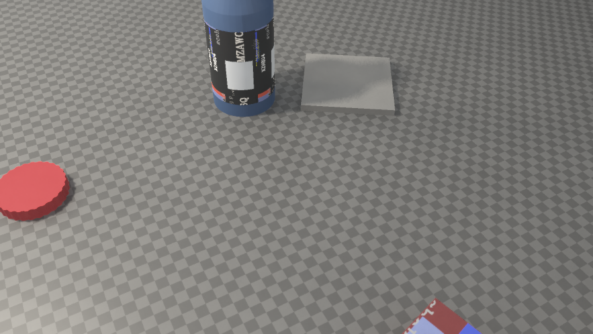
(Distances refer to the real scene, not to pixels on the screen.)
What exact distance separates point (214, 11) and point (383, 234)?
233 mm

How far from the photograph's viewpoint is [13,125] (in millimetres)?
488

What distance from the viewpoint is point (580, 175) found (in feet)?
1.487

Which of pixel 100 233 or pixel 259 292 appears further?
pixel 100 233

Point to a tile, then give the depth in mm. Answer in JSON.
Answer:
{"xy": [347, 85], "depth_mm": 531}

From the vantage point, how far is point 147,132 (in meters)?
0.484

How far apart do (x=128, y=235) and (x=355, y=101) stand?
0.253m

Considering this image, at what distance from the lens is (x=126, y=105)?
51.3cm

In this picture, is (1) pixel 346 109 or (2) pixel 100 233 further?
(1) pixel 346 109

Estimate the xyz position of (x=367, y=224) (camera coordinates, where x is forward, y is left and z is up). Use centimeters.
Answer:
(41.0, -5.8, -4.7)

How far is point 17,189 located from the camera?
41.5 cm

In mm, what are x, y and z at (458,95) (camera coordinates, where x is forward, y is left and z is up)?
(534, -172, 76)

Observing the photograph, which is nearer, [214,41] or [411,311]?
[411,311]

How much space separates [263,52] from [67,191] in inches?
8.22

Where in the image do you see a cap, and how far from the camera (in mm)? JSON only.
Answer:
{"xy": [32, 190], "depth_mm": 415}

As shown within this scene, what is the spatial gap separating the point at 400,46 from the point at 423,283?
324 mm

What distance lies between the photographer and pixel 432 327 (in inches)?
12.47

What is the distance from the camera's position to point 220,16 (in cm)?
42.7

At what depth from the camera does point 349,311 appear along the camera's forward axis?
0.356 meters
